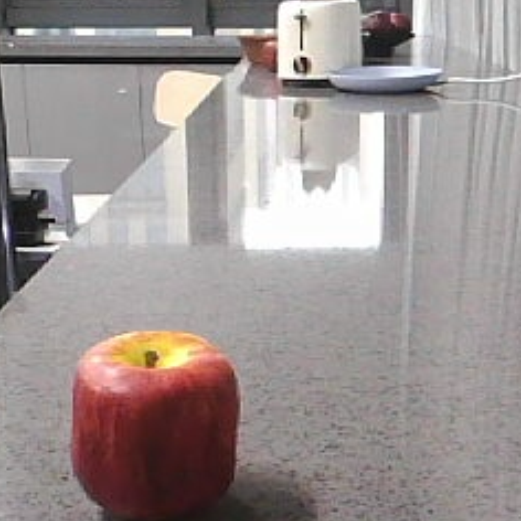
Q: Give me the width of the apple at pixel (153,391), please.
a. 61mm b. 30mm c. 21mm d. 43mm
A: a.
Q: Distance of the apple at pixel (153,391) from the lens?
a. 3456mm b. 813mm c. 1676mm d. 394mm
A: d.
